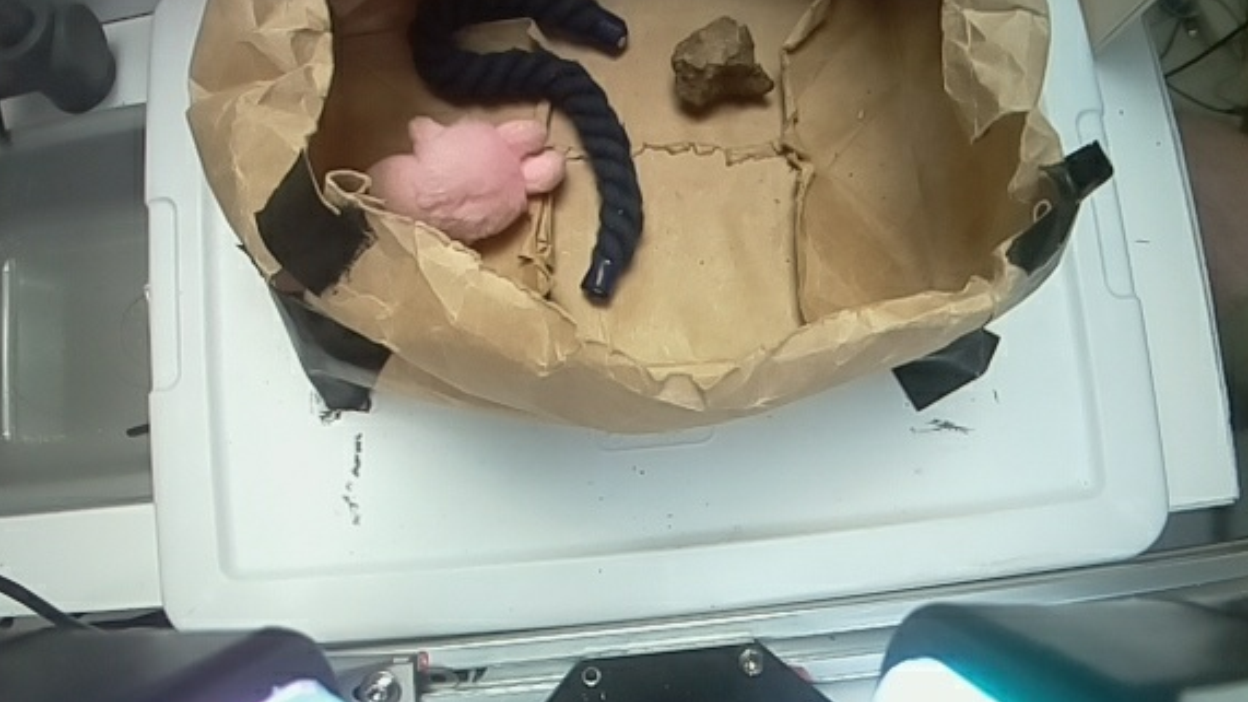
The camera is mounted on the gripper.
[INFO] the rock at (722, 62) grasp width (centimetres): 3.2
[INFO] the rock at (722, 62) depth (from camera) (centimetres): 27.1
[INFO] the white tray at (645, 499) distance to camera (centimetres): 28.7
